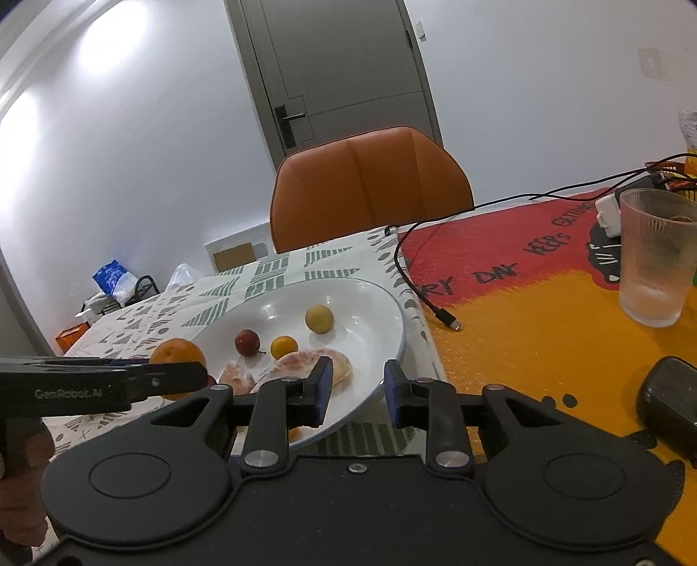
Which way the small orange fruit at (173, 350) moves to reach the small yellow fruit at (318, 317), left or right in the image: right.
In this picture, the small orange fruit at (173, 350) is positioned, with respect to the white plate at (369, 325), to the left.
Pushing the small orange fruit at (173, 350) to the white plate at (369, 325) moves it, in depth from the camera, farther
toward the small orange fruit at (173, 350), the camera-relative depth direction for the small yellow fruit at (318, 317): closer
